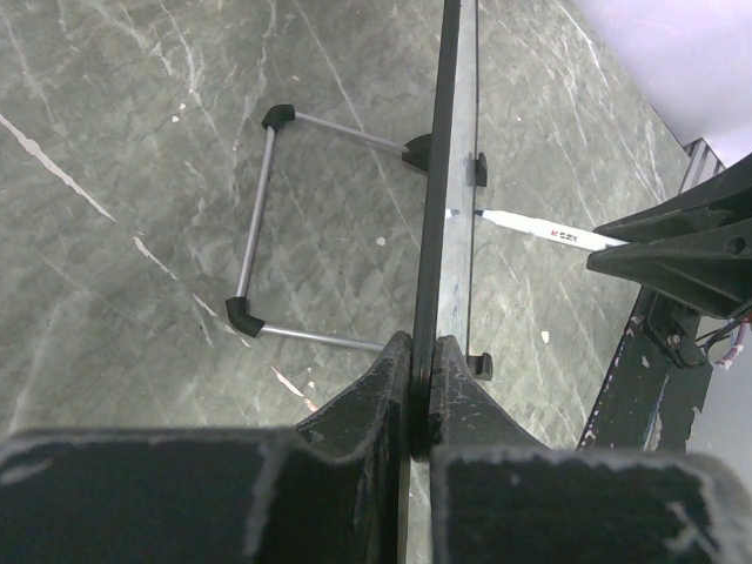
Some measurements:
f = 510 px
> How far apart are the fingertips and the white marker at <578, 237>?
6.3 in
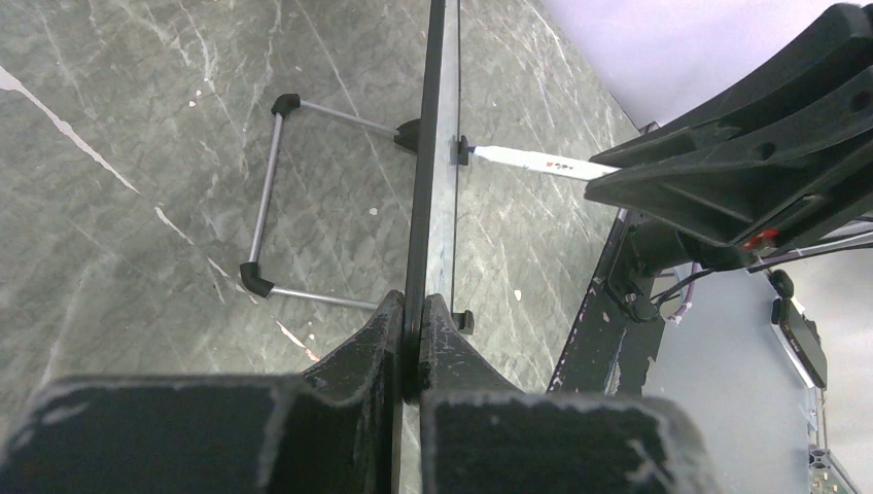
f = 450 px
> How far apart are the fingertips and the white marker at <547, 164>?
4.7 in
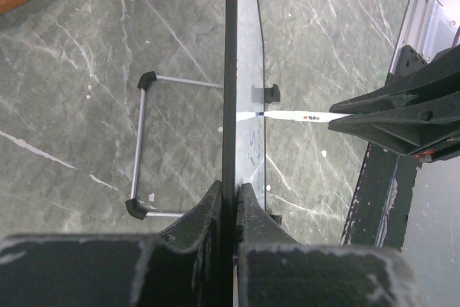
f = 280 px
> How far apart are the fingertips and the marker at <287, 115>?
5.4 in
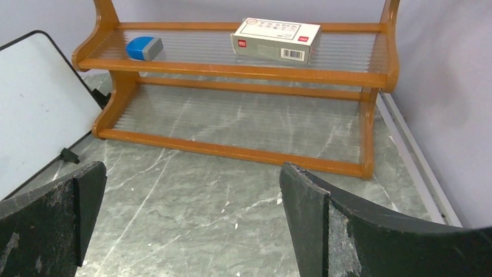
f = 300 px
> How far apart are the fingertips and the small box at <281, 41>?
12.4 in
